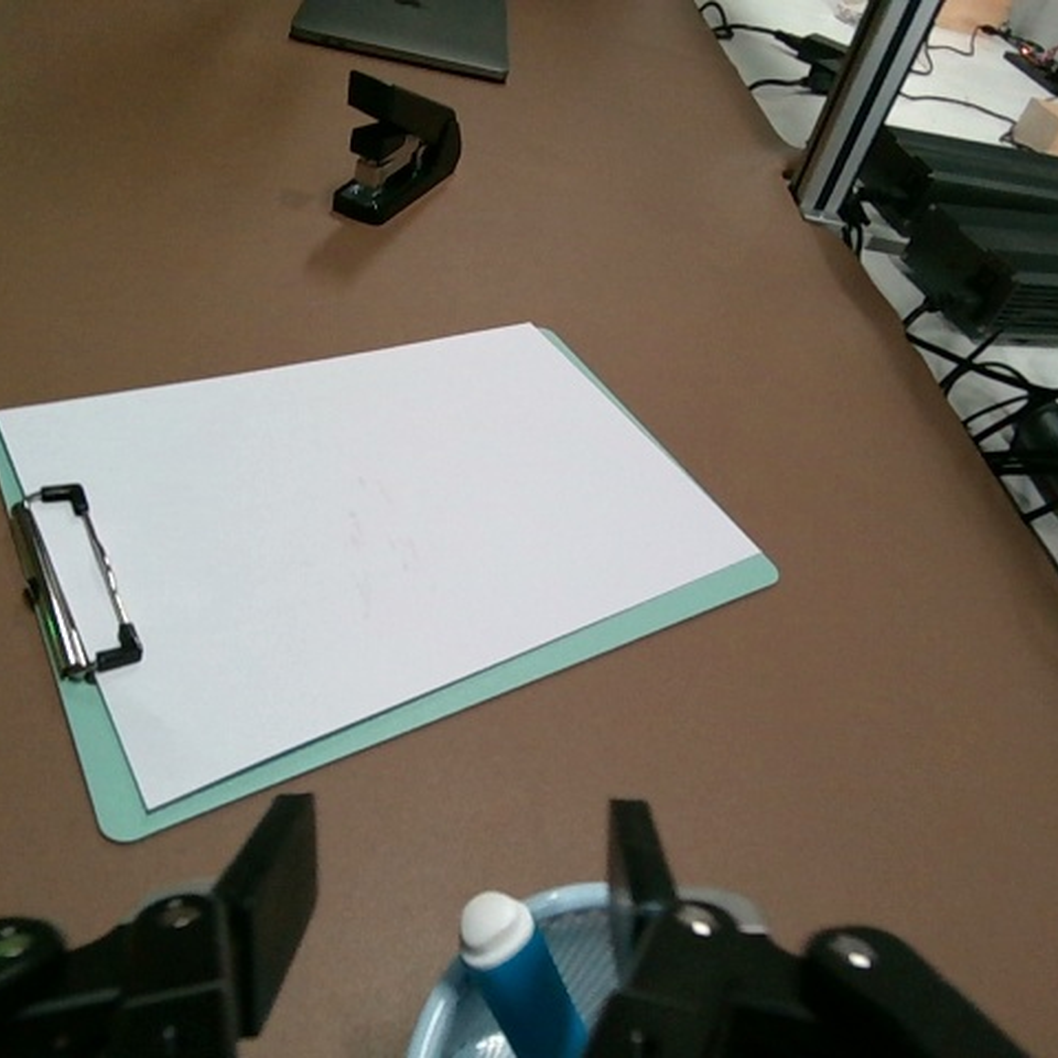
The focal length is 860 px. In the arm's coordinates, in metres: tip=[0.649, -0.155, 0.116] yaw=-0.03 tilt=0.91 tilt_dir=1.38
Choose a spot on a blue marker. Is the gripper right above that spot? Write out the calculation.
Blue marker: at (523, 979)
Going straight down, the gripper lands at: (404, 1021)
Error right in the image ≈ 0.012 m
Error up in the image ≈ -0.022 m (measured parallel to the ground, though from here the point appears above the landing spot)
Image right, in the arm's axes = (cos(yaw), sin(yaw)) = (cos(-0.03), sin(-0.03)) = (1.000, -0.030)
Image up, in the arm's axes = (-sin(yaw), cos(yaw)) = (0.030, 1.000)
Move = error right * image right + error up * image up = 0.012 * (1.000, -0.030) + (-0.022) * (0.030, 1.000) = (0.011, -0.022) m
New position = tip + move = (0.649, -0.155) + (0.011, -0.022) = (0.660, -0.177) m
Distance to move = sqrt(0.011^2 + (-0.022)^2) = 0.025 m
Lined up (within 0.02 m)? 0.025 >= 0.02, so no
